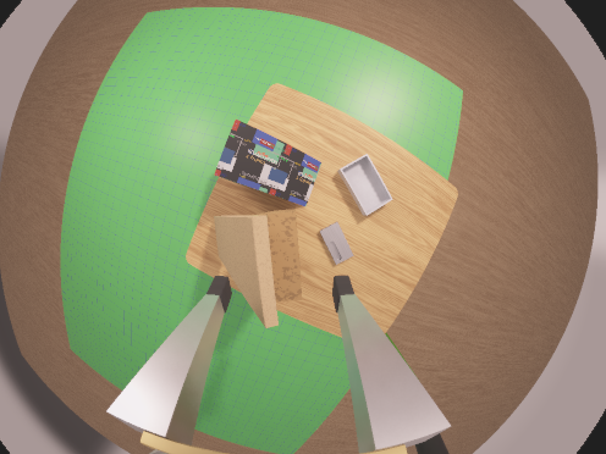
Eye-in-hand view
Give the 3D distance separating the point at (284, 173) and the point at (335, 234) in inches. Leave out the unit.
4.9
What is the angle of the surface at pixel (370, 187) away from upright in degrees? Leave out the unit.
89
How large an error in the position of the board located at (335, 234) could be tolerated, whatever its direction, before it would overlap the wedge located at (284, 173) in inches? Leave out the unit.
1.7
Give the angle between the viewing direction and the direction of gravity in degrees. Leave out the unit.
6
